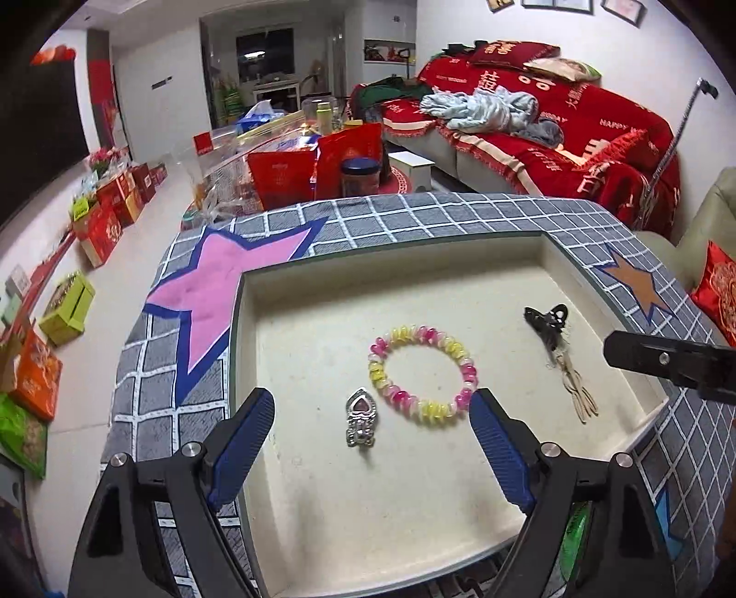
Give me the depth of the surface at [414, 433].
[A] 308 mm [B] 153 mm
B

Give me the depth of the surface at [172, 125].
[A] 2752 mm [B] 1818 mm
A

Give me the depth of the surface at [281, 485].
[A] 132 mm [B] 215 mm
A

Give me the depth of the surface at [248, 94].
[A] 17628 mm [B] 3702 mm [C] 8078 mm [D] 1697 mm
B

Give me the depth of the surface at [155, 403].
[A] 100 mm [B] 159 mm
B

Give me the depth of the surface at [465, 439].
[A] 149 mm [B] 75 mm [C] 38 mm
A

